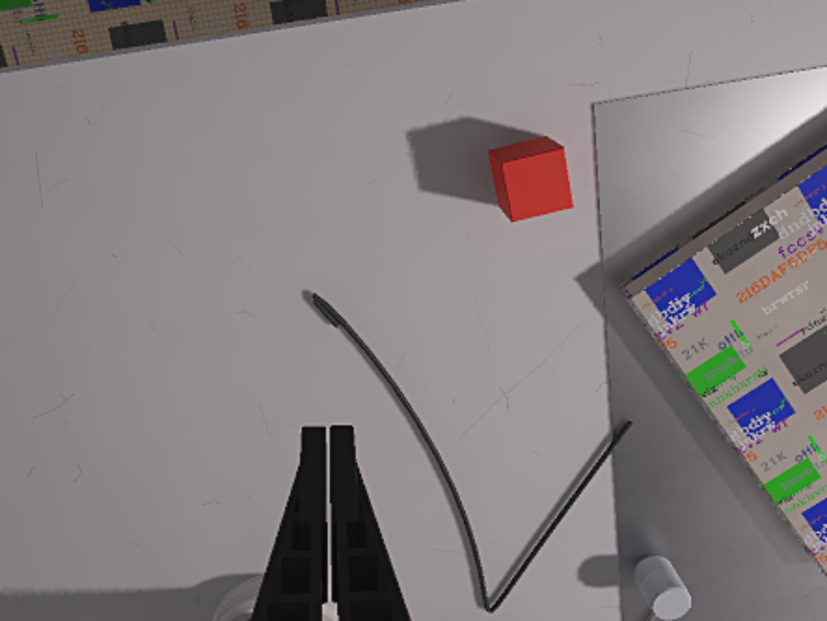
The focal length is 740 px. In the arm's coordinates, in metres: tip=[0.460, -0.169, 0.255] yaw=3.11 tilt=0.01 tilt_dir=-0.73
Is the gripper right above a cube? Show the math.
Cube: pixel (531, 178)
Going straight down, the gripper lands at: (328, 190)
Error right in the picture ≈ 0.096 m
Error up in the picture ≈ 0.013 m
Picture right, in the arm's axes = (cos(yaw), sin(yaw)) = (cos(3.11), sin(3.11)) = (-1.000, 0.032)
Picture up, in the arm's axes = (-sin(yaw), cos(yaw)) = (-0.032, -1.000)
Move = error right × picture right + error up × picture up = 0.096 × (-1.000, 0.032) + 0.013 × (-0.032, -1.000) = (-0.096, -0.010) m
New position = tip + move = (0.460, -0.169) + (-0.096, -0.010) = (0.364, -0.179) m
Length of the move = √((-0.096)² + (-0.010)²) = 0.097 m
Lined up (within 0.02 m)? 0.097 ≥ 0.02, so no
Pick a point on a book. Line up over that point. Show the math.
Book: pixel (826, 338)
Going straight down, the gripper lands at: (328, 190)
Error right in the picture ≈ 0.262 m
Error up in the picture ≈ -0.078 m
Picture right, in the arm's axes = (cos(yaw), sin(yaw)) = (cos(3.11), sin(3.11)) = (-1.000, 0.032)
Picture up, in the arm's axes = (-sin(yaw), cos(yaw)) = (-0.032, -1.000)
Move = error right × picture right + error up × picture up = 0.262 × (-1.000, 0.032) + (-0.078) × (-0.032, -1.000) = (-0.260, 0.086) m
New position = tip + move = (0.460, -0.169) + (-0.260, 0.086) = (0.200, -0.083) m
Length of the move = √((-0.260)² + 0.086²) = 0.274 m
Lined up to begin with (within 0.02 m)? 0.274 ≥ 0.02, so no
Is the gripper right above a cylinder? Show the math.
Cylinder: pixel (662, 588)
Going straight down, the gripper lands at: (328, 190)
Error right in the picture ≈ 0.190 m
Error up in the picture ≈ -0.231 m
Picture right, in the arm's axes = (cos(yaw), sin(yaw)) = (cos(3.11), sin(3.11)) = (-1.000, 0.032)
Picture up, in the arm's axes = (-sin(yaw), cos(yaw)) = (-0.032, -1.000)
Move = error right × picture right + error up × picture up = 0.190 × (-1.000, 0.032) + (-0.231) × (-0.032, -1.000) = (-0.183, 0.237) m
New position = tip + move = (0.460, -0.169) + (-0.183, 0.237) = (0.277, 0.068) m
Length of the move = √((-0.183)² + 0.237²) = 0.299 m
Lined up (within 0.02 m)? 0.299 ≥ 0.02, so no
